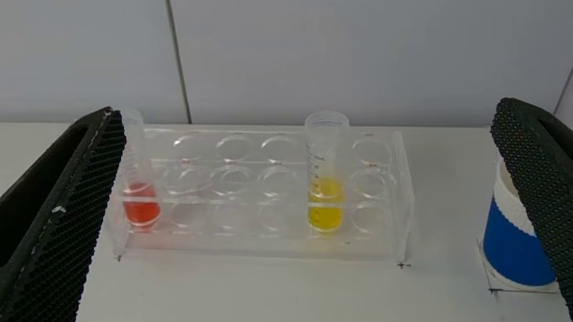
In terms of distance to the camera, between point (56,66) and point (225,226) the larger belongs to point (56,66).
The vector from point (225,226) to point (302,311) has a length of 98 millimeters.
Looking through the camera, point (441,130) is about 517 millimeters away.
